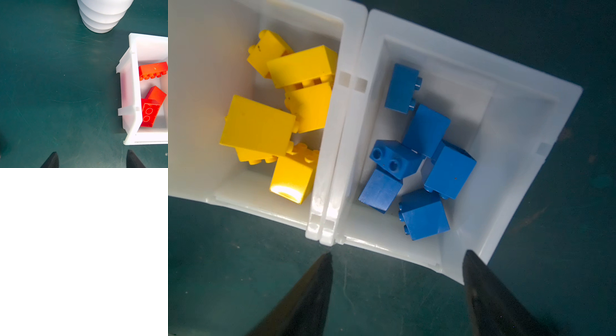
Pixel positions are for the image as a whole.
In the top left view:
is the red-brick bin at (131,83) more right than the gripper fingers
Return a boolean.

true

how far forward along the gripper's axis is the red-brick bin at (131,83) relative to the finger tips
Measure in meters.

About 0.107 meters, forward only.

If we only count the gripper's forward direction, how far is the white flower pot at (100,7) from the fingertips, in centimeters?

18.1 centimeters more.

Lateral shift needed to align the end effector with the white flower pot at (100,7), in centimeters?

From here, 1.8 centimeters to the right.

